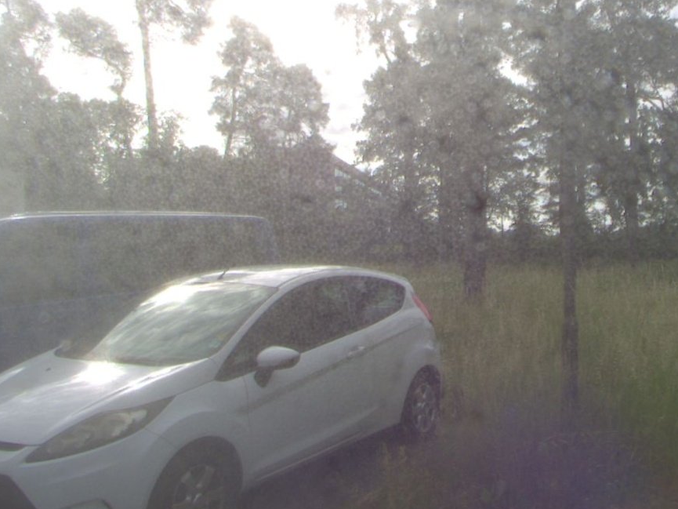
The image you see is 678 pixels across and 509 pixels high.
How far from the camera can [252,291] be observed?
17.9 feet

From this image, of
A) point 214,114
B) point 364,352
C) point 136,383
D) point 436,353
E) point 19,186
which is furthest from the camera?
point 19,186

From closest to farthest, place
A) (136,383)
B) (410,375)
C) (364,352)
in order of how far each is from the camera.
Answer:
(136,383)
(364,352)
(410,375)

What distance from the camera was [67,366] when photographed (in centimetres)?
475

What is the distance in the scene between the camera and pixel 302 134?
68.2m

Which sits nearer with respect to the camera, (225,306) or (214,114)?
(225,306)

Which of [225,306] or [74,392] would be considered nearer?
[74,392]

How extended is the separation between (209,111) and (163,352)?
65807 mm

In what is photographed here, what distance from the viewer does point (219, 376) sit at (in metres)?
4.50

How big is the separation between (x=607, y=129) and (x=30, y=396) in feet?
142

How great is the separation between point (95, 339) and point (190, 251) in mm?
2265

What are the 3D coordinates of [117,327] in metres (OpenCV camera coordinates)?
(-1.54, 0.49, 5.58)

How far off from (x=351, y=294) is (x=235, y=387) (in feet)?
4.66

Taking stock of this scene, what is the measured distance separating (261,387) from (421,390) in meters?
1.97

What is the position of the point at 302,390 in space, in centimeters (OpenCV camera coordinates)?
(-22, 84, 498)

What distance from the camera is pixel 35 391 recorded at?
4421 mm

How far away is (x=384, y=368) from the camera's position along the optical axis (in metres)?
5.76

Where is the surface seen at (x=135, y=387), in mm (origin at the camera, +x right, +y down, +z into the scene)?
(-1071, 683, 4209)

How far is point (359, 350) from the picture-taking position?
18.2 feet

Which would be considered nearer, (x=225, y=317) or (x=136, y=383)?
(x=136, y=383)

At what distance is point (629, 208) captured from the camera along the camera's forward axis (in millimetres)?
45068

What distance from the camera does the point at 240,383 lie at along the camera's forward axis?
4.58 m

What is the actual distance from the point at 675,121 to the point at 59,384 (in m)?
45.8
